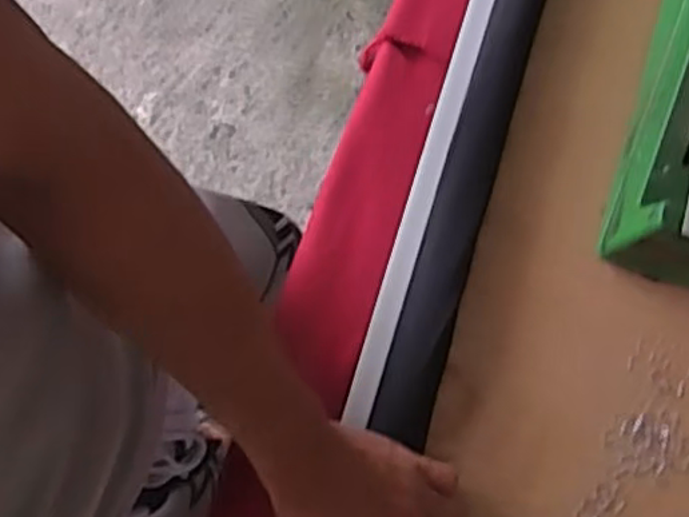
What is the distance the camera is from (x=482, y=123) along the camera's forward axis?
1.890 ft

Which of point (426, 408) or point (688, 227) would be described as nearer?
point (688, 227)

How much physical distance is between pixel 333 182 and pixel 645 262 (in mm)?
235

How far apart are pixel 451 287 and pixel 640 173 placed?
142 mm

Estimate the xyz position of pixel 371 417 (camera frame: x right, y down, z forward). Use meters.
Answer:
(0.018, 0.101, 0.517)

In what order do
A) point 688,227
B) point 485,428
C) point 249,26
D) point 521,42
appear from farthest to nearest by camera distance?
point 249,26
point 521,42
point 485,428
point 688,227

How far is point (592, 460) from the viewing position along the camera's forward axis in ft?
1.680

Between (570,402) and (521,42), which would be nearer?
(570,402)

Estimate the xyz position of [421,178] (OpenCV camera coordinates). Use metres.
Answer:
(0.057, -0.059, 0.595)

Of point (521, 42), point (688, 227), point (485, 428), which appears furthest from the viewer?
point (521, 42)

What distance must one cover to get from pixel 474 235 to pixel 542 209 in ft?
0.165

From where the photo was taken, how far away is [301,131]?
1410 millimetres

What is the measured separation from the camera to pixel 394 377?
528 mm

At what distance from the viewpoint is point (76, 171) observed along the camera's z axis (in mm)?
304

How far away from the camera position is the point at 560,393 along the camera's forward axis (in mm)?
520

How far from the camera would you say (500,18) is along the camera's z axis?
1.978 ft

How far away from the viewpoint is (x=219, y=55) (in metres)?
1.461

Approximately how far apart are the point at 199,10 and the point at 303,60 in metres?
0.219

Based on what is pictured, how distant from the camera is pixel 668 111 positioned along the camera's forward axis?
495mm

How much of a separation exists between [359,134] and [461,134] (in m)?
0.084

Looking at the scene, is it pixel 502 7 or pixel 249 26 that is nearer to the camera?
pixel 502 7

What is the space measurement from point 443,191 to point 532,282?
0.088 meters

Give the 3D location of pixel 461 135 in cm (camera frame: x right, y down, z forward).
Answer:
(8.4, -8.8, 57.6)
